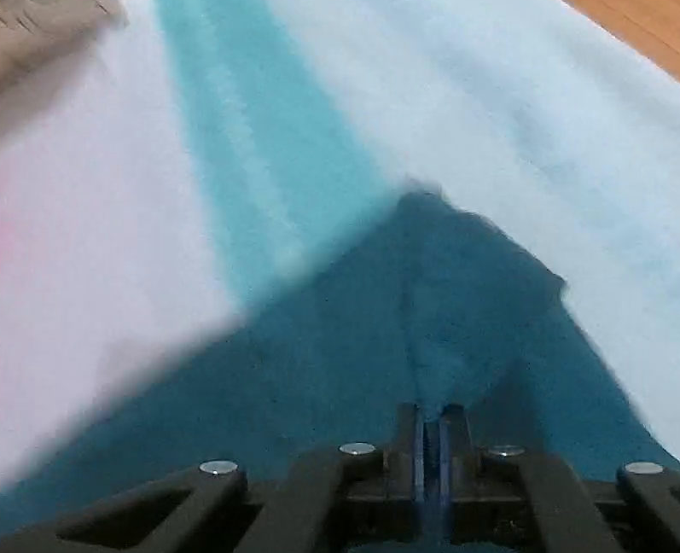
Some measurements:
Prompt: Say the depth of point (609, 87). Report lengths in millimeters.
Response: Around 321 mm.

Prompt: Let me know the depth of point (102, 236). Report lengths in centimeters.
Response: Around 38.6 cm.

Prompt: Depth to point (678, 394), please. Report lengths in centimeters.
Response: Around 21.9 cm.

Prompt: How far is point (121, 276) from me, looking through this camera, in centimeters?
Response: Around 36.0 cm.

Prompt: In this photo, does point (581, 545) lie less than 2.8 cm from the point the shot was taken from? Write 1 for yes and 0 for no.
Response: 0

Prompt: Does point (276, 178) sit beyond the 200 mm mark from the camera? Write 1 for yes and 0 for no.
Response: 1

